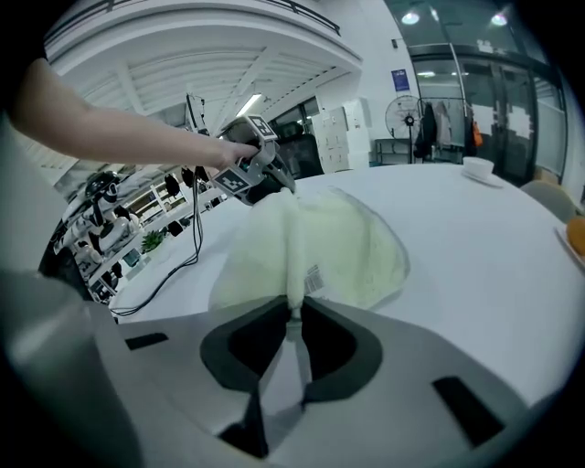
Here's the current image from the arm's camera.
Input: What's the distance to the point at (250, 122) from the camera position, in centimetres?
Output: 19.4 centimetres
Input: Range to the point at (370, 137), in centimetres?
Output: 225.5 centimetres
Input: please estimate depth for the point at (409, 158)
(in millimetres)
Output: 2027 millimetres
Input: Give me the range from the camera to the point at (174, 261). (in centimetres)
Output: 25.8 centimetres
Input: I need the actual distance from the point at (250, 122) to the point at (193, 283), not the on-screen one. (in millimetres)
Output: 284 millimetres
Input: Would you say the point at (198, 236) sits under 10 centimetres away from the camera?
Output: no
